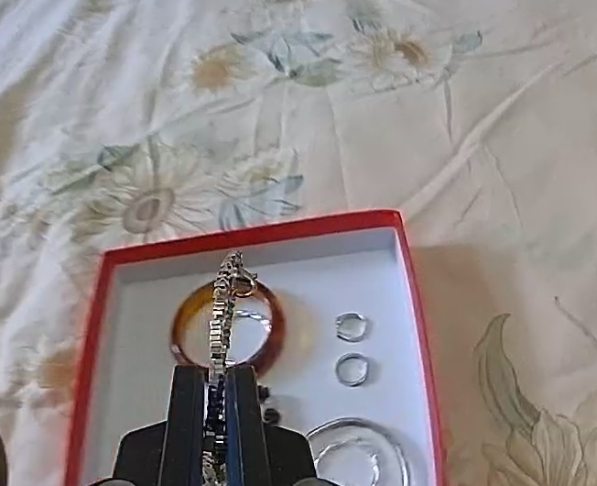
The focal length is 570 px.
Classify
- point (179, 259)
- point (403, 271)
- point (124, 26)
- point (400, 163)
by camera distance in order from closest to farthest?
1. point (403, 271)
2. point (179, 259)
3. point (400, 163)
4. point (124, 26)

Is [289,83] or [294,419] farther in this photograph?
[289,83]

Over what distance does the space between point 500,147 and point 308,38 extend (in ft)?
0.872

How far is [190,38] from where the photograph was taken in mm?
631

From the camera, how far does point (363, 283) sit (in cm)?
37.0

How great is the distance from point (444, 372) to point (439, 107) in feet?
0.769

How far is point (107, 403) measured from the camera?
1.123ft

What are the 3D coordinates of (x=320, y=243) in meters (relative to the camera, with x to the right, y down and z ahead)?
(0.015, 0.000, 0.378)

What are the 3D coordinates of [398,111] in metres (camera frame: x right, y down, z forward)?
(0.087, -0.110, 0.467)

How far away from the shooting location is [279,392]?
33.5 cm

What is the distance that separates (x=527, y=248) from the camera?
1.175 feet

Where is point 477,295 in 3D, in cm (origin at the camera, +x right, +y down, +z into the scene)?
(11.5, 3.3, 34.8)

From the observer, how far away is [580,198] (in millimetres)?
370

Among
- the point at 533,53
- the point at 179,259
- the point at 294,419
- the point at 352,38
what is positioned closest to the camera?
the point at 294,419

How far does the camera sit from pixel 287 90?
52.2cm

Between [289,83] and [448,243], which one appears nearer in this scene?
[448,243]

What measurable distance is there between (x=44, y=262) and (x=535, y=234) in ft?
1.250

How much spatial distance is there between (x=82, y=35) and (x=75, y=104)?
0.586 feet

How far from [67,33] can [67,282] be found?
0.476m

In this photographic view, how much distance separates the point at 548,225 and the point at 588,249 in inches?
1.32

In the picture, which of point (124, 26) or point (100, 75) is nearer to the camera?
point (100, 75)

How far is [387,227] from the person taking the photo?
36.8cm

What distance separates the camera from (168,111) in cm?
53.9
